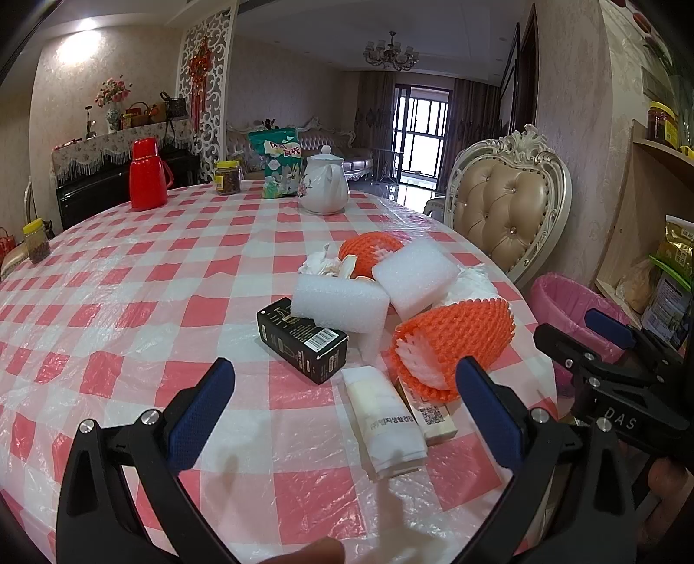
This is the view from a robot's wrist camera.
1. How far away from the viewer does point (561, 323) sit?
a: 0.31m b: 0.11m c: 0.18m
a
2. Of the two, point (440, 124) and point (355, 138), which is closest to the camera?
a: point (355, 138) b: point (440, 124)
b
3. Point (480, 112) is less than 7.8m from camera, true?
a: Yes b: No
a
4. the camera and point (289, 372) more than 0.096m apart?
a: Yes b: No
a
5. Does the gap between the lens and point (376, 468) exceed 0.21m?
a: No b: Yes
a
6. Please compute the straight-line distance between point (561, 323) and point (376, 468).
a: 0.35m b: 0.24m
a
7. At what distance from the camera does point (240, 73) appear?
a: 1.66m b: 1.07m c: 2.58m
c
